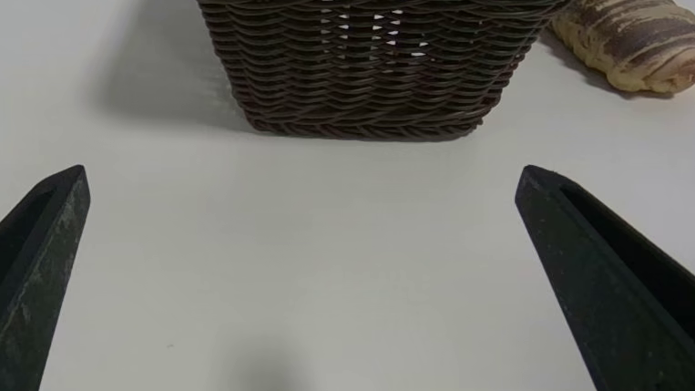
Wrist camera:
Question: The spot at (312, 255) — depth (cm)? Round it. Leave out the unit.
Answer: 28

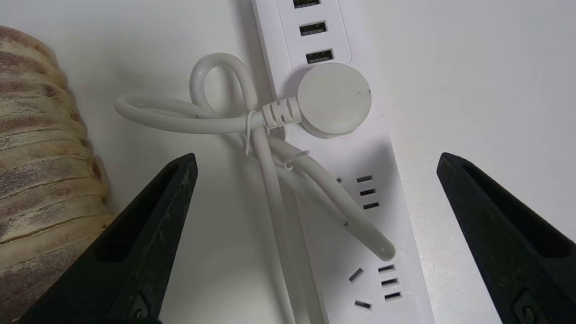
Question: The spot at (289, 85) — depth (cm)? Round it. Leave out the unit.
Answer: 16

